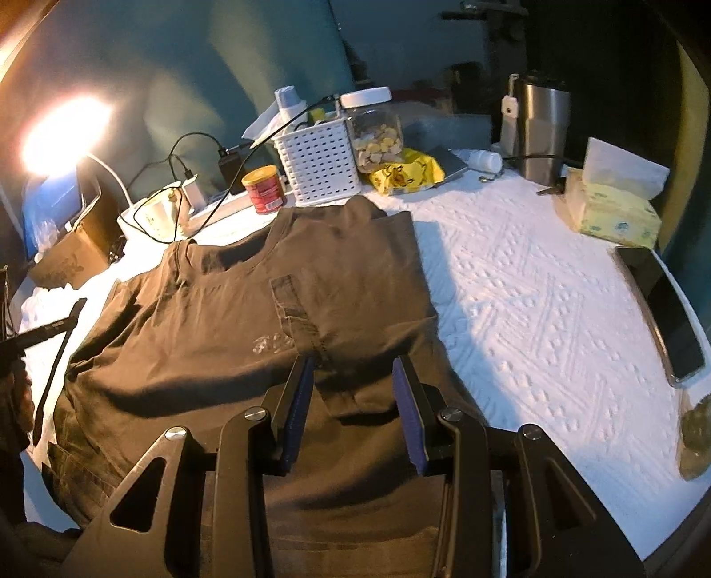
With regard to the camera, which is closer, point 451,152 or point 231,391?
point 231,391

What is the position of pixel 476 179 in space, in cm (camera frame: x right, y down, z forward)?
(17.9, -15.9, 34.2)

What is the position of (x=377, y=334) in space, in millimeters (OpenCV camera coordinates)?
(17, 30, 186)

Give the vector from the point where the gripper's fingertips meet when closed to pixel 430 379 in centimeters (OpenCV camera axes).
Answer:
(4.5, 1.6, 2.1)

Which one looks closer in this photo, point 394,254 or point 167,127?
point 394,254

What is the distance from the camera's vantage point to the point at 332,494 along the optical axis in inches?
5.06

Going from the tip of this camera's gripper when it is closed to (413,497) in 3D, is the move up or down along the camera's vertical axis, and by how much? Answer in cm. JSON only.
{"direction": "down", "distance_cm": 8.2}

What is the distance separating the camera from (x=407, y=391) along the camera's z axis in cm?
8.8

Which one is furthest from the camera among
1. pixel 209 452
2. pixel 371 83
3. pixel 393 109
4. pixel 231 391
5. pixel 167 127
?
pixel 371 83

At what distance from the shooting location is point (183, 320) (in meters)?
0.263

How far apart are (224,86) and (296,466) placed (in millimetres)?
490

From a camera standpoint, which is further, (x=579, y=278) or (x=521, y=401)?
(x=579, y=278)

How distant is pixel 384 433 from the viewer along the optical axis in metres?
0.149

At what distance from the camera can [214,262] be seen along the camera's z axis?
1.031 feet

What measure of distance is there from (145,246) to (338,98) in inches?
18.02

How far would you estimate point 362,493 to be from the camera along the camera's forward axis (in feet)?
0.418

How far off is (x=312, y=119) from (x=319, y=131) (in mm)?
57

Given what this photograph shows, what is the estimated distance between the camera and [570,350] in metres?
0.154

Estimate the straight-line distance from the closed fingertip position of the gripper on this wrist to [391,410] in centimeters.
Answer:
5.1

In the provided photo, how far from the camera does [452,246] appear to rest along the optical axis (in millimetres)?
259

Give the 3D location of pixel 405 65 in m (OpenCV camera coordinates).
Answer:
(0.109, -0.460, 0.411)

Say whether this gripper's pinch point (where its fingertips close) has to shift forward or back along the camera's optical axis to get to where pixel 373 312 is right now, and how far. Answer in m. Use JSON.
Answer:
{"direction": "forward", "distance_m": 0.083}

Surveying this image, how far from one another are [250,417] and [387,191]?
0.315m

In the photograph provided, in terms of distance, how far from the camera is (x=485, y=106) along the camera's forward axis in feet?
1.436

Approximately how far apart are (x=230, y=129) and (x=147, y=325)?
331 mm

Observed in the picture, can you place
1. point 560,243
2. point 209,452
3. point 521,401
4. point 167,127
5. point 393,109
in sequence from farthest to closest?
1. point 167,127
2. point 393,109
3. point 560,243
4. point 521,401
5. point 209,452

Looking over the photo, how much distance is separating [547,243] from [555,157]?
0.156 m
